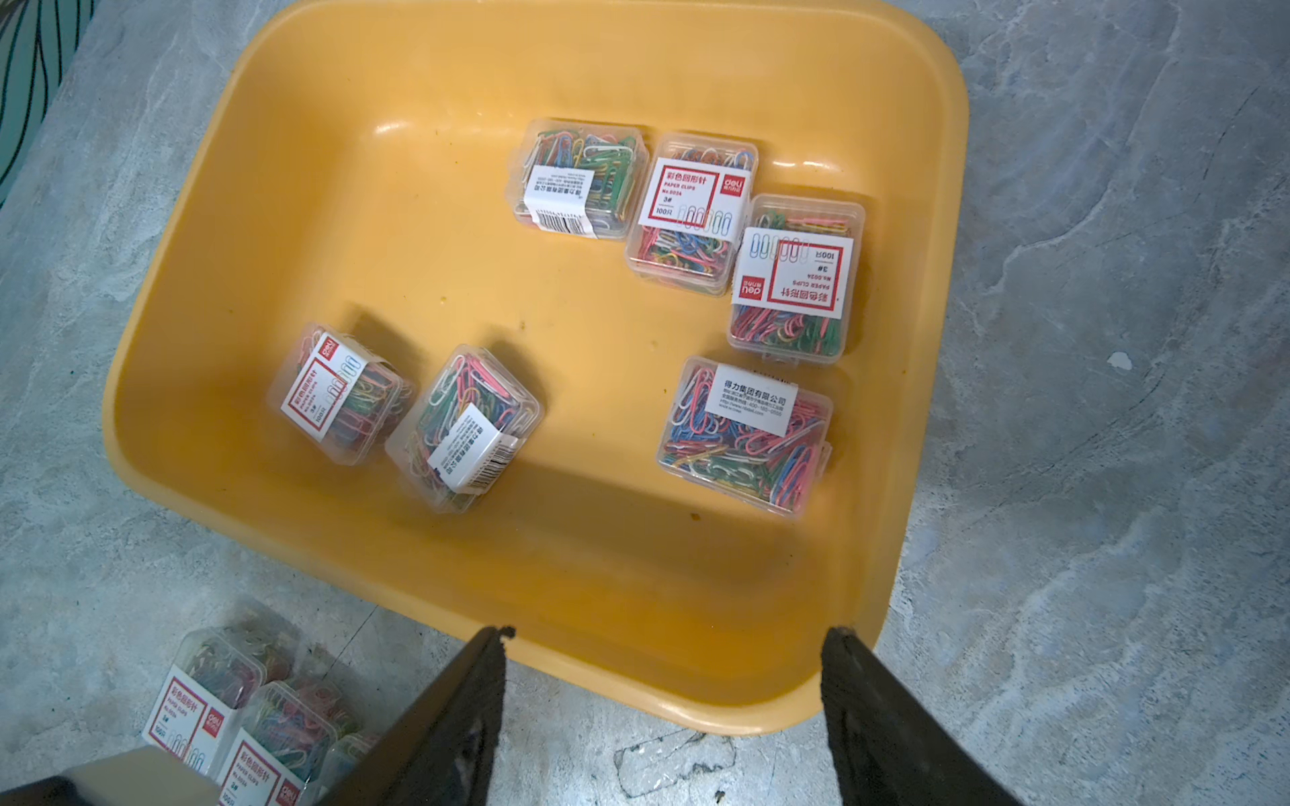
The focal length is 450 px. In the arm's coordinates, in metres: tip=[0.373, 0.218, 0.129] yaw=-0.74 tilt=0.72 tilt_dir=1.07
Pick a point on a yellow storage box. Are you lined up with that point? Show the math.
Yellow storage box: at (293, 230)
Where the gripper would land, going straight down: (711, 580)
Gap right in the image ≈ -0.254 m
Gap up in the image ≈ 0.186 m
Image right, in the arm's axes = (cos(yaw), sin(yaw)) = (cos(-0.74), sin(-0.74)) = (0.738, -0.674)
Image up, in the arm's axes = (-sin(yaw), cos(yaw)) = (0.674, 0.738)
Move = gap right × image right + gap up × image up = -0.254 × (0.738, -0.674) + 0.186 × (0.674, 0.738) = (-0.062, 0.308) m
Target = tip + move = (0.373, 0.218) + (-0.062, 0.308) = (0.311, 0.526) m
Length of the move = √((-0.062)² + 0.308²) = 0.314 m
Lined up (within 0.02 m)? 0.314 ≥ 0.02, so no
